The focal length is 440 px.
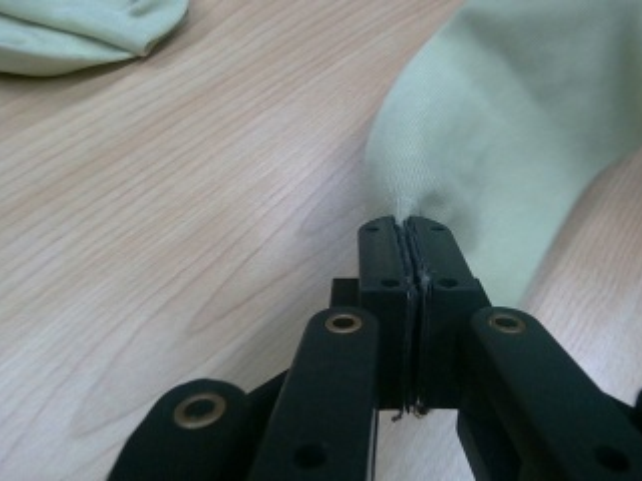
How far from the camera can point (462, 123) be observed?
0.14 m

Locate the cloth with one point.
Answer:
[536, 111]

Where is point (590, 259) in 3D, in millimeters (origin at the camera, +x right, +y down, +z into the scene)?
(104, 7, 158)

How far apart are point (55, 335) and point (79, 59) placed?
11.9cm

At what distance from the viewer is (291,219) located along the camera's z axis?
0.16 meters

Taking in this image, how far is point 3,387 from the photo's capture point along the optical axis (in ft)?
0.43

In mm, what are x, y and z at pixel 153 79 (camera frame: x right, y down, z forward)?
(-72, -70, 196)

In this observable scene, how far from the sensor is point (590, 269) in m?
0.16

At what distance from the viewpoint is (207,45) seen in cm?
21.0

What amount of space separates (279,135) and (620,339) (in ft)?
0.49

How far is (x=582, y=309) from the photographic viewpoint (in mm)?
149

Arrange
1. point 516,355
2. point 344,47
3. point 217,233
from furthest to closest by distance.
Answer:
point 344,47
point 217,233
point 516,355

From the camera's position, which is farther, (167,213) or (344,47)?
(344,47)

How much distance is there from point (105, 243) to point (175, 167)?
0.04 m

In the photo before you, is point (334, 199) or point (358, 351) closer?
point (358, 351)

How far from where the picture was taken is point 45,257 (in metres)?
0.15

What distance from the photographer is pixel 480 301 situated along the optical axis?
75mm
